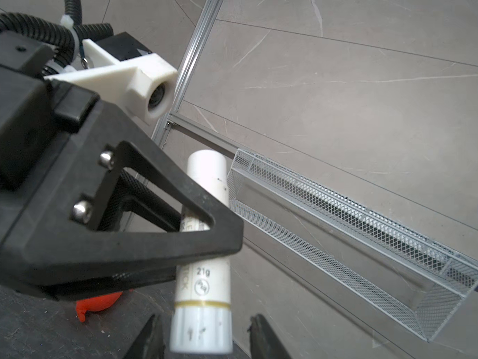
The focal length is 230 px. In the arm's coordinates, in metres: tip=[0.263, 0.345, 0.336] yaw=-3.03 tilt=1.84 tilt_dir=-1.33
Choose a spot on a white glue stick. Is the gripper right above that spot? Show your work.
White glue stick: pixel (200, 334)
Spot straight below the gripper: (205, 324)
Offset right in the picture ≈ -0.002 m
Offset up in the picture ≈ -0.007 m
Picture right, in the arm's axes = (cos(yaw), sin(yaw)) = (cos(-3.03), sin(-3.03)) = (-0.994, -0.111)
Picture up, in the arm's axes = (-sin(yaw), cos(yaw)) = (0.111, -0.994)
Move = offset right · picture right + offset up · picture up = -0.002 · (-0.994, -0.111) + (-0.007) · (0.111, -0.994) = (0.001, 0.007) m
Target = tip + move = (0.263, 0.345) + (0.001, 0.007) = (0.264, 0.352) m
Length of the move = √(0.001² + 0.007²) = 0.007 m
Lined up (within 0.02 m)? 0.007 < 0.02, so yes
